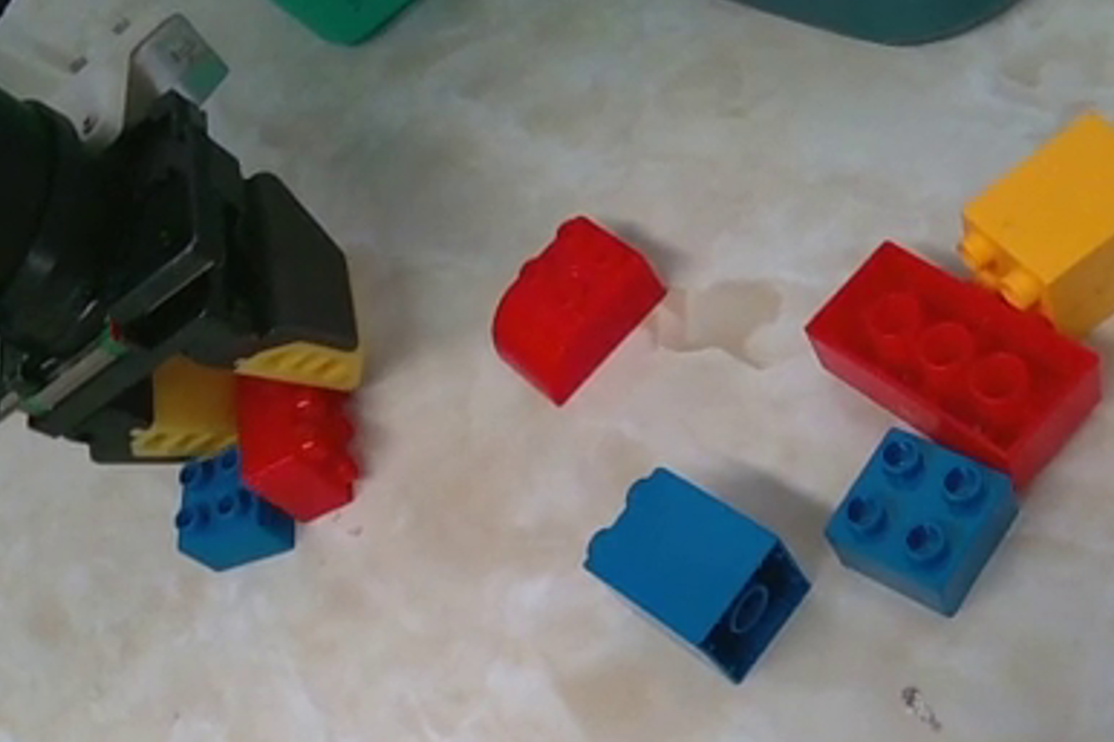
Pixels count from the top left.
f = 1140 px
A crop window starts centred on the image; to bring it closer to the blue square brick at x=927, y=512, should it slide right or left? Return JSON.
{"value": "right"}

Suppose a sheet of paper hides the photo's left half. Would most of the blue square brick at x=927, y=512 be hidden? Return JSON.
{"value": "no"}

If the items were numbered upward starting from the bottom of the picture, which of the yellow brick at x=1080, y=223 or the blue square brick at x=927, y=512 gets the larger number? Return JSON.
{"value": "the yellow brick"}

